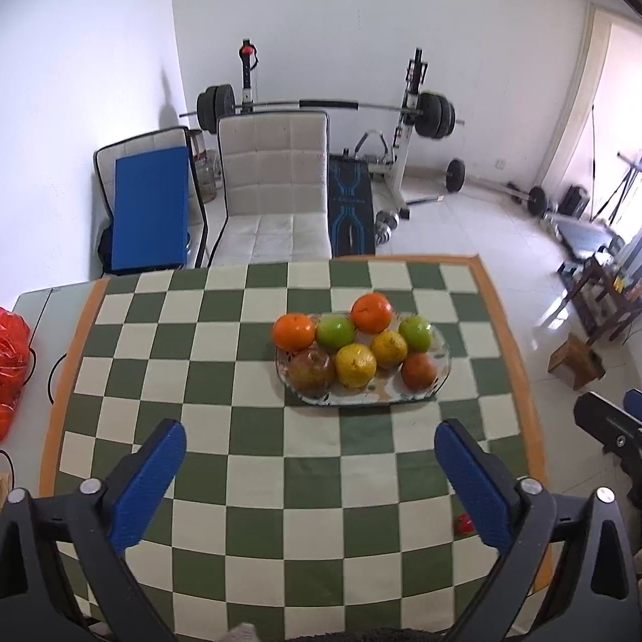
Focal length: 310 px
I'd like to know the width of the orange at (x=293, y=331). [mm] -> 62
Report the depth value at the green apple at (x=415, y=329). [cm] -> 45.5
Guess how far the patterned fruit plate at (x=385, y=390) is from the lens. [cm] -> 44.9
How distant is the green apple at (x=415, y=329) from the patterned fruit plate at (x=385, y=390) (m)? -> 0.105
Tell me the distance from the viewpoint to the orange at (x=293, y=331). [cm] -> 43.1
